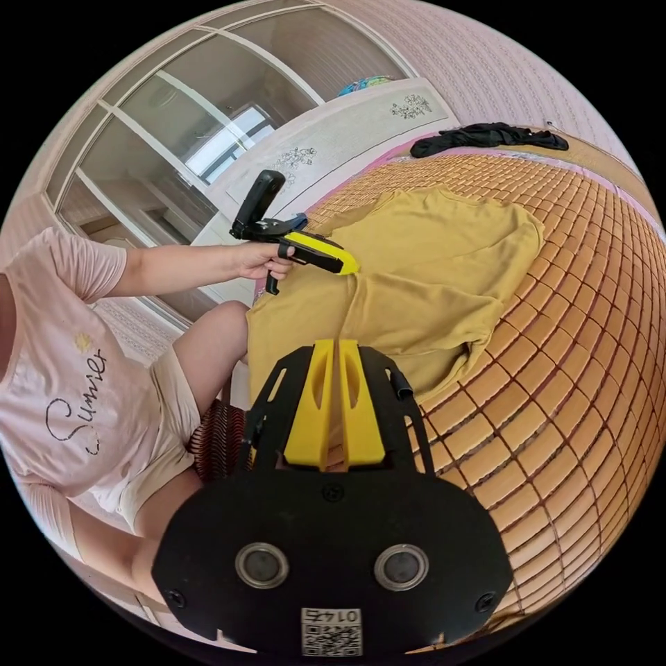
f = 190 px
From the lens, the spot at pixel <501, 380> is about 14cm away.
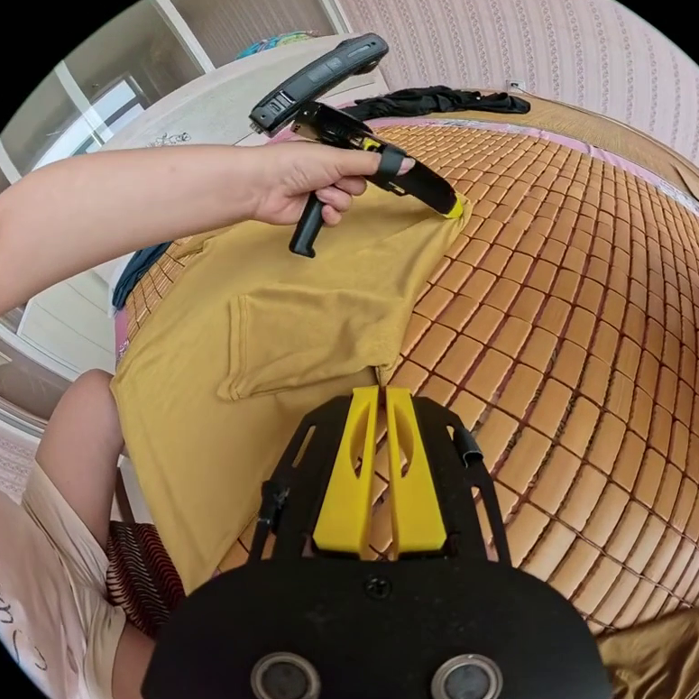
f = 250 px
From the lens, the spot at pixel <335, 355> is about 23cm away.
